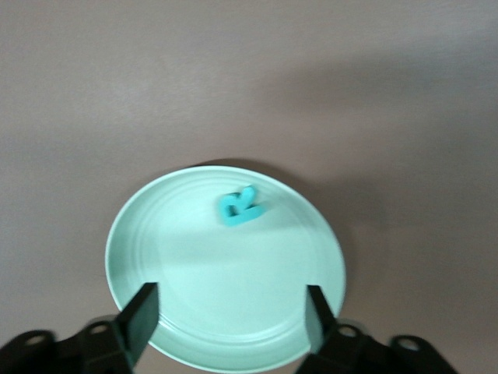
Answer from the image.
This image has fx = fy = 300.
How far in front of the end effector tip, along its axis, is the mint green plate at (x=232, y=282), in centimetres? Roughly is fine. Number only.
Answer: 11
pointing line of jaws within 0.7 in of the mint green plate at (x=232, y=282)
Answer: No.
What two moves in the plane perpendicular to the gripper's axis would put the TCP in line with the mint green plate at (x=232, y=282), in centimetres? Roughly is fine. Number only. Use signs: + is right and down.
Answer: [-1, 3]
